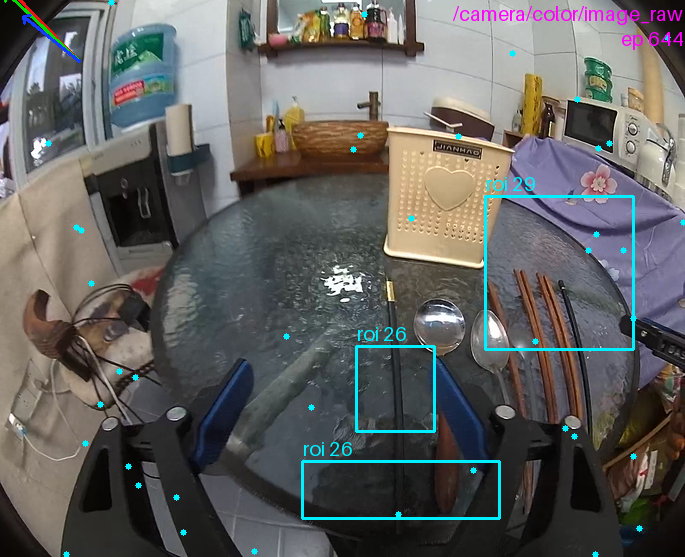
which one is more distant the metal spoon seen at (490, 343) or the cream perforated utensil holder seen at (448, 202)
The cream perforated utensil holder sits farther back.
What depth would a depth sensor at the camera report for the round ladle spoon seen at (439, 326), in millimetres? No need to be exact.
Estimated at 207 millimetres.
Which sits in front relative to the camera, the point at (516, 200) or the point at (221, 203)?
Should be the point at (516, 200).
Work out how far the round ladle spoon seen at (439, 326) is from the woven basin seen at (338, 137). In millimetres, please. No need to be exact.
My estimate is 801 millimetres.
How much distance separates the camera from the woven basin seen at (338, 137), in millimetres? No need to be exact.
Around 789 millimetres.
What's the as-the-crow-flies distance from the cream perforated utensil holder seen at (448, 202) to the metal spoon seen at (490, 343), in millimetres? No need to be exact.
Around 161 millimetres.
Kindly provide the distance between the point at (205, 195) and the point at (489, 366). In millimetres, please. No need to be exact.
It's about 1106 millimetres.
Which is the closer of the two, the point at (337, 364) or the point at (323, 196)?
The point at (337, 364).
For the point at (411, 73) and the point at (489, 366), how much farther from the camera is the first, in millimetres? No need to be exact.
Approximately 738 millimetres.
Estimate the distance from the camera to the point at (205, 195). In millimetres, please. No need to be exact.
930 millimetres.
